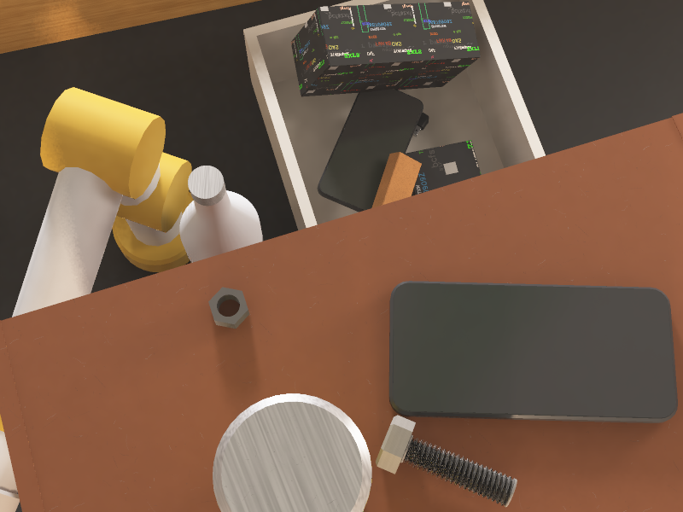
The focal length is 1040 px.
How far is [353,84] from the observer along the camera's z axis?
109.9 cm

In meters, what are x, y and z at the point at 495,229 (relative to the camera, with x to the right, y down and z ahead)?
(0.087, -0.015, 0.588)

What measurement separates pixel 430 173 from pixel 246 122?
237 millimetres

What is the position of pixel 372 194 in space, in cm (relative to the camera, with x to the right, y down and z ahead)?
(3.3, -6.5, 110.1)

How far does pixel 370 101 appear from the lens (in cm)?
113.5

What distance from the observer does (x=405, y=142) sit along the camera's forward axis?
3.694ft

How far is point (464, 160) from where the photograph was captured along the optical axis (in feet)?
3.700

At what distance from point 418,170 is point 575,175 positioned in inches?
19.86

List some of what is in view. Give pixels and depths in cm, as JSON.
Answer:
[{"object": "phone", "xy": [531, 352], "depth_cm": 55.7}, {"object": "bolt", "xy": [441, 462], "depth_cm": 52.9}, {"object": "nut", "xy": [224, 297], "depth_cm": 56.7}]

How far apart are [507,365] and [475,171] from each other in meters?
0.591

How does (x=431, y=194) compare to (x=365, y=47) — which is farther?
(x=365, y=47)

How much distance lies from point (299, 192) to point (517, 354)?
20.98 inches

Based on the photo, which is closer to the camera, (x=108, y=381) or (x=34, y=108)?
(x=108, y=381)

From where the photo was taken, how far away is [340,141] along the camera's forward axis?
1.115 meters

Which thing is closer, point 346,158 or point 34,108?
point 346,158

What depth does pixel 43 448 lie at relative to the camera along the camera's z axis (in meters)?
0.548

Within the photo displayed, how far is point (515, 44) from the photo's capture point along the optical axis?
124.8 cm

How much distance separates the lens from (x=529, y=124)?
1.084m
